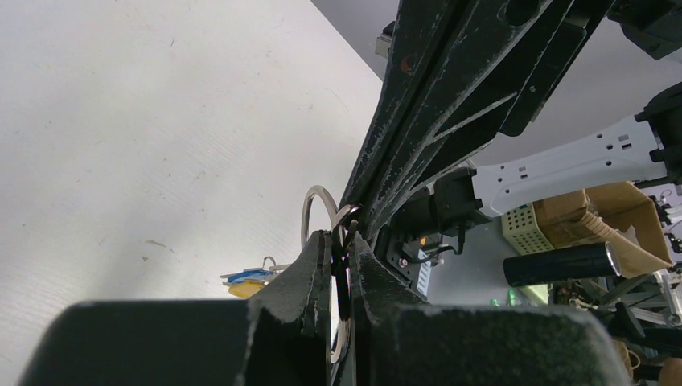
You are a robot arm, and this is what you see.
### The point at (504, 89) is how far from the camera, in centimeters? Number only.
13.2

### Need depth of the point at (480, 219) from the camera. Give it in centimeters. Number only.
49.2

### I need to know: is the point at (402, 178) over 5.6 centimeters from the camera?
Yes

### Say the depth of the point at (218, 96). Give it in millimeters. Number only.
414

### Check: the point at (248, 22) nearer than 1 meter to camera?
Yes

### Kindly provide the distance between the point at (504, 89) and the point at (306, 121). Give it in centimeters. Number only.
39.5

